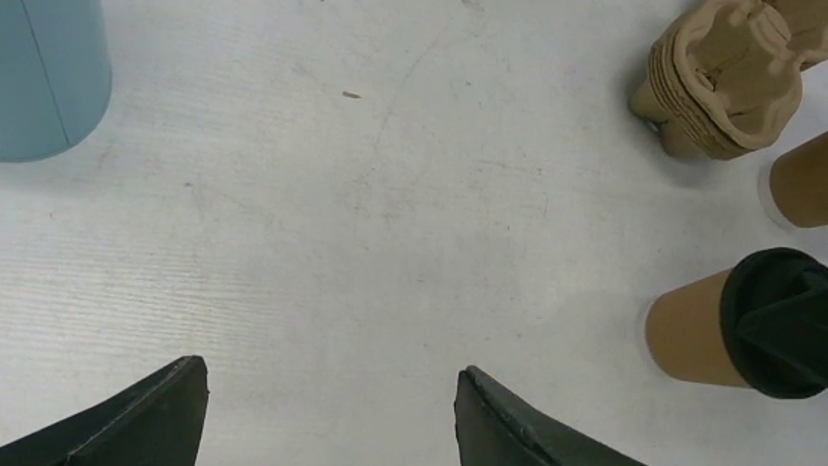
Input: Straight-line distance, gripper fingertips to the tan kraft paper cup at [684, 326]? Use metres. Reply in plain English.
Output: Something like 0.322 metres.
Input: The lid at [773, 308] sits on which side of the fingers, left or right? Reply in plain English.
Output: Right, as far as I can tell.
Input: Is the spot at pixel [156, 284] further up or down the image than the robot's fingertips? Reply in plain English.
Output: In the image, the spot at pixel [156, 284] appears further up.
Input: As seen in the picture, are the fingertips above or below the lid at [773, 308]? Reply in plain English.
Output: In the picture, the fingertips are below the lid at [773, 308].
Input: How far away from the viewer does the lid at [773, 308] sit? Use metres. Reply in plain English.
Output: The lid at [773, 308] sits about 0.315 metres away.
